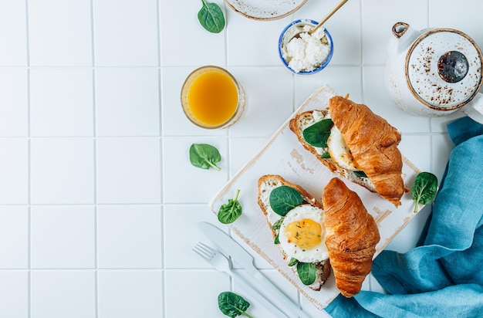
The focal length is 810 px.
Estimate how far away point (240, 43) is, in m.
1.086
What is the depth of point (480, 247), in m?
1.071
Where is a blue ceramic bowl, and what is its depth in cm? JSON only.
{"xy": [302, 24], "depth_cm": 105.4}
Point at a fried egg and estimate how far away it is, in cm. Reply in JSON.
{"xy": [304, 234], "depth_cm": 102.3}
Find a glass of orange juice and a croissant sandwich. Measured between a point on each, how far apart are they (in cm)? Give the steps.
Glass of orange juice: at (212, 97), depth: about 105.3 cm
Croissant sandwich: at (321, 231), depth: about 102.7 cm
Difference in the image plane: about 22.2 cm
Depth difference = 105.3 - 102.7 = 2.6 cm
Distance = sqrt(difference in the image plane^2 + depth difference^2) = sqrt(22.2^2 + 2.6^2) = 22.4 cm
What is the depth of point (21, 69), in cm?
110.2
